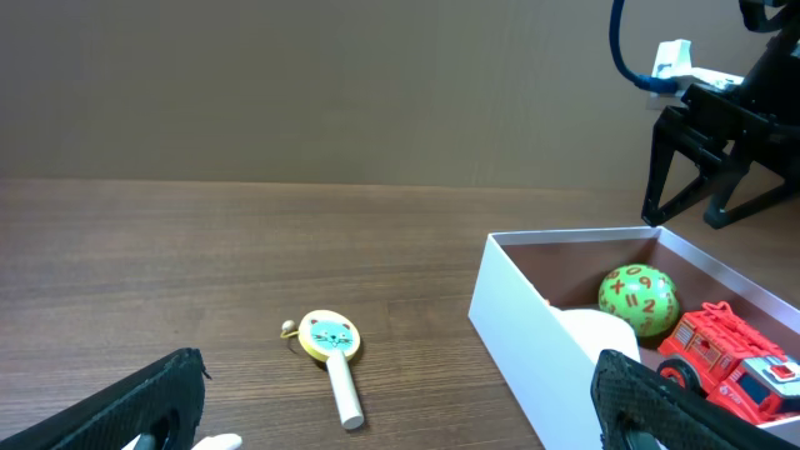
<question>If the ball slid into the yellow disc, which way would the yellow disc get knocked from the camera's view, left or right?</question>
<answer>left</answer>
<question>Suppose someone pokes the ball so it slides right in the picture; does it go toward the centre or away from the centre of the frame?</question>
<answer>away from the centre</answer>
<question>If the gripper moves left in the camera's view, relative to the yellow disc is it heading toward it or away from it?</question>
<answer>toward it</answer>
